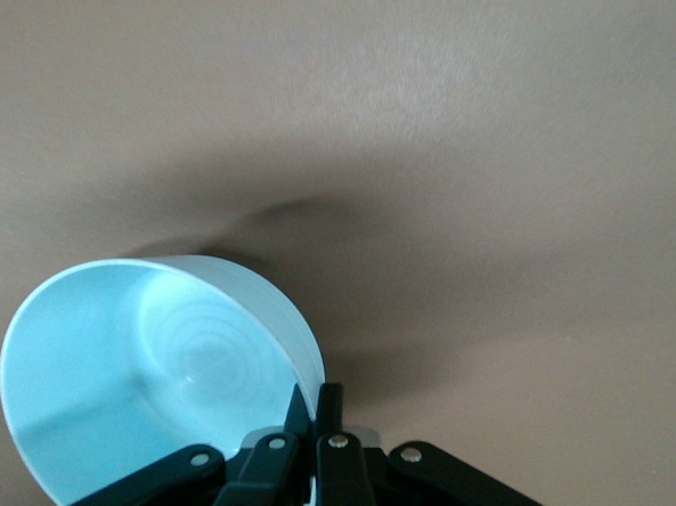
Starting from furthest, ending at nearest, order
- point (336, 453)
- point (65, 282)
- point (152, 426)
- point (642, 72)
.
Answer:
point (152, 426) → point (642, 72) → point (65, 282) → point (336, 453)

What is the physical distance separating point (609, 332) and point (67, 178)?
253mm

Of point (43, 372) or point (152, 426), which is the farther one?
point (152, 426)

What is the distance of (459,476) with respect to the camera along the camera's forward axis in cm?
10.1

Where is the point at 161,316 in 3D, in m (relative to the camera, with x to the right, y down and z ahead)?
(-0.079, 0.028, 0.198)

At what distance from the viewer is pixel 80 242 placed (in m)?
0.198

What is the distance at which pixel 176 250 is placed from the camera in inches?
7.80

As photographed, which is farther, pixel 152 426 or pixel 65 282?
pixel 152 426

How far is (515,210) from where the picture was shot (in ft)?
0.618

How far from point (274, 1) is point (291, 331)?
12.7 centimetres

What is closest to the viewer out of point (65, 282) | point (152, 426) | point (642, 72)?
point (65, 282)

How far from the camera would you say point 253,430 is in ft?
0.677

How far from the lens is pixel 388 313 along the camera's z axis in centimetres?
20.3

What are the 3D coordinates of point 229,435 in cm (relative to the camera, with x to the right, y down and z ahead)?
(-5.1, 8.6, 20.9)

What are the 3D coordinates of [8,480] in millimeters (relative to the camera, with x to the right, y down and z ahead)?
(-169, 117, 230)

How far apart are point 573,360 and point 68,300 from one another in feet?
0.713

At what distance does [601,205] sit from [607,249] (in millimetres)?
20

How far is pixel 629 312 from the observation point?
198 millimetres

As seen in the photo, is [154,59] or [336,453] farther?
[154,59]

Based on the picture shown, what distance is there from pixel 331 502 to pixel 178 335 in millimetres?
134

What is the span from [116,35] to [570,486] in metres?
0.297

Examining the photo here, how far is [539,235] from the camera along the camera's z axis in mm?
191

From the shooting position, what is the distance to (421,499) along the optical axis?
102 mm
